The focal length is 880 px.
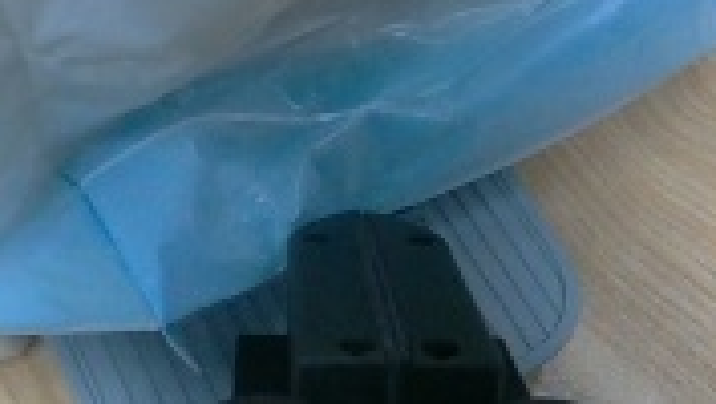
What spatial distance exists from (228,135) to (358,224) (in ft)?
0.057

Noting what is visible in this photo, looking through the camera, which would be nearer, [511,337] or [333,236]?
[333,236]

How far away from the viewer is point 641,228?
14.1 cm

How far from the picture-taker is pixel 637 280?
135mm

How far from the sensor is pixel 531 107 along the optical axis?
0.103m

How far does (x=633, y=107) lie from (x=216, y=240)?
91 mm

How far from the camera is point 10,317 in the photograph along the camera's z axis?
83 millimetres

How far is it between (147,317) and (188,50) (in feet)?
0.119

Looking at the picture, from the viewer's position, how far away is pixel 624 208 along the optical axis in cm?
14.3

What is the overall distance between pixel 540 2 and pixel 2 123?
0.068 metres

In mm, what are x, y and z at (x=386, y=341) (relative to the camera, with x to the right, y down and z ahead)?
(2, 13, 79)

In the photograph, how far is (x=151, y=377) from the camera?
0.391 feet

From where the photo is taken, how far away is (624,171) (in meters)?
0.147

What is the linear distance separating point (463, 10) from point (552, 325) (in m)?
0.048

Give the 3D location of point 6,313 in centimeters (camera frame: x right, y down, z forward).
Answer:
(-3.4, 1.1, 8.3)

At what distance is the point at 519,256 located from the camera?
0.135 metres

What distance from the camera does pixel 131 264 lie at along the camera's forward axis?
0.299 feet

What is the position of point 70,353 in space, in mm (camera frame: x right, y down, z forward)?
(-41, 21, 120)

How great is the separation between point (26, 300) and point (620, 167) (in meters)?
0.099
